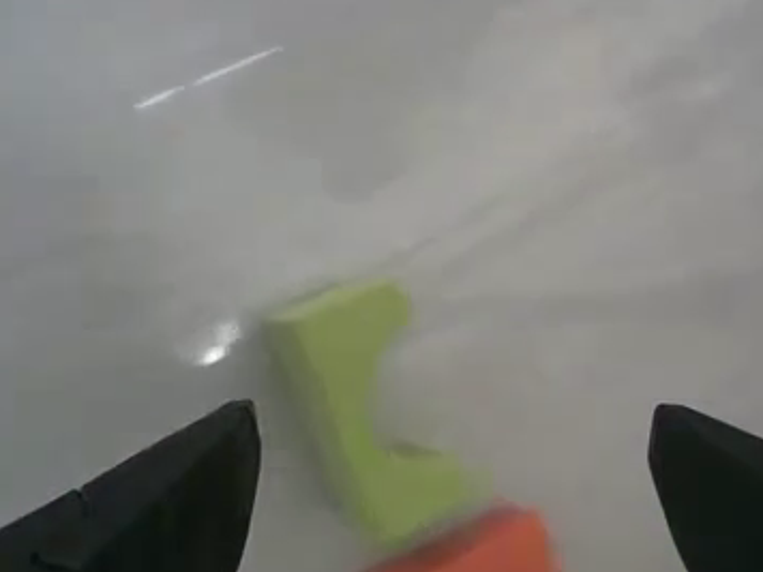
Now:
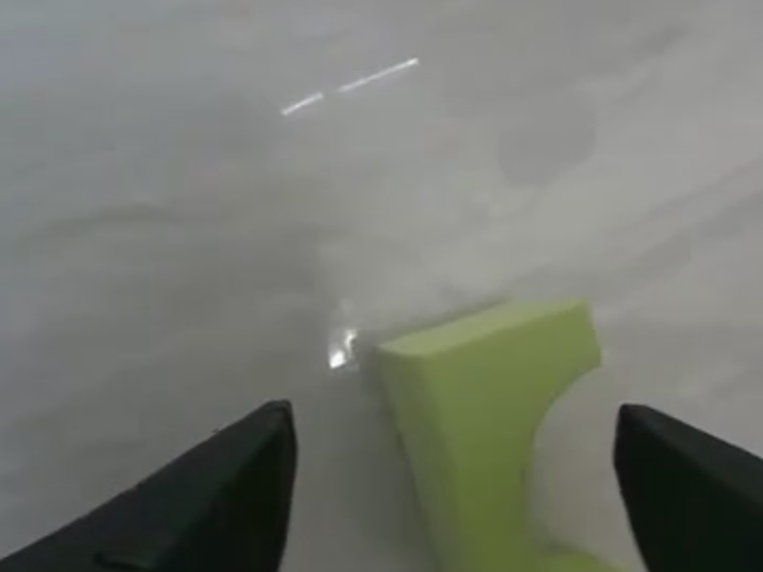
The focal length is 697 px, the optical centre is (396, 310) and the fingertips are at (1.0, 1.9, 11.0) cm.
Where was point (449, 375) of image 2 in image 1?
[316, 335]
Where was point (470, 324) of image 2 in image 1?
[325, 299]
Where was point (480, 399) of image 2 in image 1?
[335, 345]
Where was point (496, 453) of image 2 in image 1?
[356, 387]
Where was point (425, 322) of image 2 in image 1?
[293, 301]
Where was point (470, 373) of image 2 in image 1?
[331, 332]
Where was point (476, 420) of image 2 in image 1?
[340, 365]
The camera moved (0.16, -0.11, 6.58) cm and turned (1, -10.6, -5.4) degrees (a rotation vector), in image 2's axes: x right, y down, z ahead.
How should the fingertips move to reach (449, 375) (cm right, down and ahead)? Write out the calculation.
Match in image 1: (316, 335)
Lens distortion: small
With the camera's turn undone = (316, 335) rotated by (-1, 10.6, 5.4) degrees = (443, 346)
Parallax in y = 346 - 375 = -29 px
Pixels from centre = 346 - 310 = 36 px
Depth = (focal length * move down - pixels from centre * move ahead) / parallax = (697 * (-0.11) - 36 * 6.58) / (-29) = (-76.67 - 236.88) / (-29) = -313.55 / (-29) = 10.8 cm
Right of the camera = (x - centre x) * depth / focal length = (449 - 396) * 10.8 / 697 = 0.8 cm
Down from the camera = (y - centre y) * depth / focal length = (375 - 310) * 10.8 / 697 = 1.0 cm
Offset = (right, down, depth) - fingertips = (0.8, 1.0, 10.8) - (1.0, 1.9, 11.0) = (-0.2, -0.9, -0.2) cm
Between the fingers? yes
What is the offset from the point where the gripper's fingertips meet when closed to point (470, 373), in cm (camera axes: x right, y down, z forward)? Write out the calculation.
Match in image 1: (331, 332)
Lens distortion: small
With the camera's turn undone = (331, 332) rotated by (-1, 10.6, 5.4) degrees = (458, 344)
Parallax in y = 344 - 373 = -29 px
Pixels from centre = 344 - 310 = 34 px
Depth = (focal length * move down - pixels from centre * move ahead) / parallax = (697 * (-0.11) - 34 * 6.58) / (-29) = (-76.67 - 223.72) / (-29) = -300.39 / (-29) = 10.4 cm
Right of the camera = (x - centre x) * depth / focal length = (470 - 396) * 10.4 / 697 = 1.1 cm
Down from the camera = (y - centre y) * depth / focal length = (373 - 310) * 10.4 / 697 = 0.9 cm
Offset = (right, down, depth) - fingertips = (1.1, 0.9, 10.4) - (1.0, 1.9, 11.0) = (0.1, -1.0, -0.6) cm
Between the fingers? maybe
